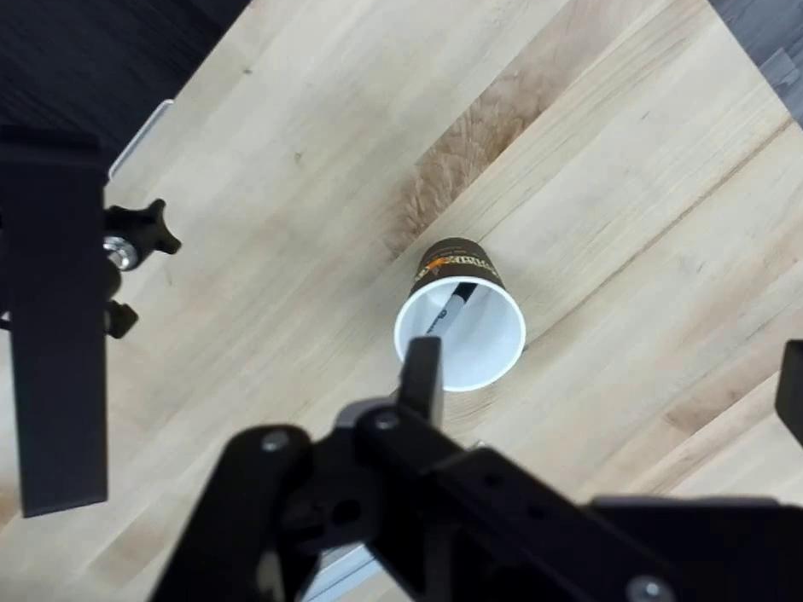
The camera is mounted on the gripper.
Prompt: Distance of the pen from the lens? Give it in millimetres. Leave out the unit.
Response: 457

Prompt: Along whichever side is longest, how long is the black bar? Give it in millimetres. Leave out the unit.
Response: 167

Prompt: Need depth of the black bar from the camera. Give it in millimetres. Leave out the unit.
Response: 259

